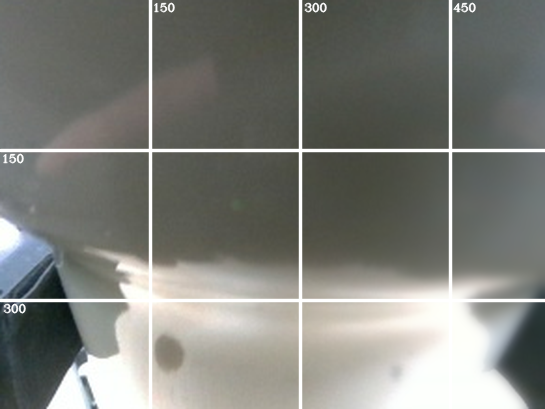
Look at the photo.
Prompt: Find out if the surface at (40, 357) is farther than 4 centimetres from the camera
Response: Yep

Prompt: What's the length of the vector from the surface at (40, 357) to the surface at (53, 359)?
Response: 0.5 centimetres

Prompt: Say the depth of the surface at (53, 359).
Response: 7.6 centimetres

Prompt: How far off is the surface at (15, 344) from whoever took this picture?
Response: 6.6 centimetres

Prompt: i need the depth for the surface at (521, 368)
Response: 8.1 centimetres

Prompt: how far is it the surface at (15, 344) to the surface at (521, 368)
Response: 9.3 centimetres

